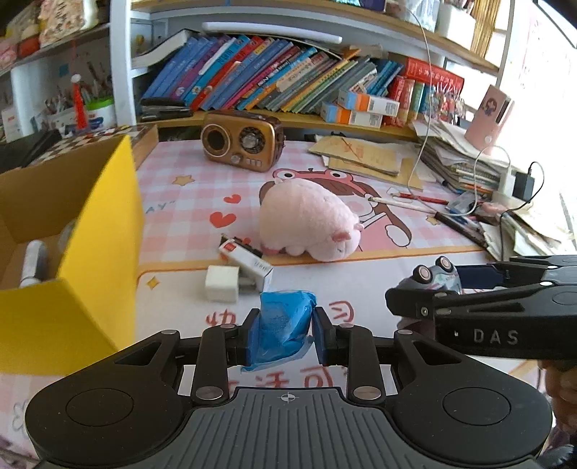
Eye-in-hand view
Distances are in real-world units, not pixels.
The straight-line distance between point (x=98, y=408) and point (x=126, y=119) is 61.0 cm.
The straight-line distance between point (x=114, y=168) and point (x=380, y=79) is 63.9 cm.
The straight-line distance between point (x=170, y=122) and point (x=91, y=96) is 34.7 cm.
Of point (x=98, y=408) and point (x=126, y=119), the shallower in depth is point (x=98, y=408).
